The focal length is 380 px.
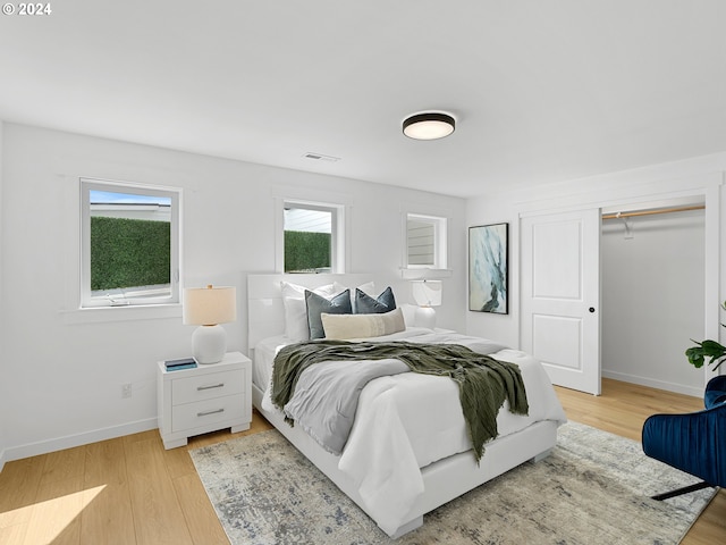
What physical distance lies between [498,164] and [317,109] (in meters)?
2.09

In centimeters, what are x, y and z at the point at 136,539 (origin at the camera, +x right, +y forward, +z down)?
(-114, 193, 135)

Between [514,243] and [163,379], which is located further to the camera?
[514,243]

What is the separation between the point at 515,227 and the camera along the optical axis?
16.4ft

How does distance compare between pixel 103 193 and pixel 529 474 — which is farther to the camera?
pixel 103 193

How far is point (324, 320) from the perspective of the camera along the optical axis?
335 cm

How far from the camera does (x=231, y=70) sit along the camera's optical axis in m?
2.09

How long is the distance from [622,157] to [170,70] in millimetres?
3753

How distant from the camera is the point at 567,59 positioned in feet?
6.44

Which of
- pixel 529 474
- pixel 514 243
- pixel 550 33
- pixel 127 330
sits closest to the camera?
pixel 550 33

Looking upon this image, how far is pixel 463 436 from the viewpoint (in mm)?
2188

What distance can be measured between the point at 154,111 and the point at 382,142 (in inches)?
67.3

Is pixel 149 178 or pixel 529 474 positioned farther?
pixel 149 178

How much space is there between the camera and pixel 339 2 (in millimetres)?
1567

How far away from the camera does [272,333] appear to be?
3.83 m

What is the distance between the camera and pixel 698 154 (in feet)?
11.4

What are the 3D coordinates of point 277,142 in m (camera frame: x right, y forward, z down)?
(-0.72, 3.24, -1.10)

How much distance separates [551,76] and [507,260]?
3.20 m

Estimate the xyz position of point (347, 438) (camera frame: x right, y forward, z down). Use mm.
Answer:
(-83, 2084, 904)

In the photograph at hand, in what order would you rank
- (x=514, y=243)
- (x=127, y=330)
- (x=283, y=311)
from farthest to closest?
(x=514, y=243)
(x=283, y=311)
(x=127, y=330)

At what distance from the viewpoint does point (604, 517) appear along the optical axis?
2.10 meters

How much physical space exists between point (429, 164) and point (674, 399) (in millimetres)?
3590

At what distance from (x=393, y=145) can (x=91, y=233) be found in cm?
262
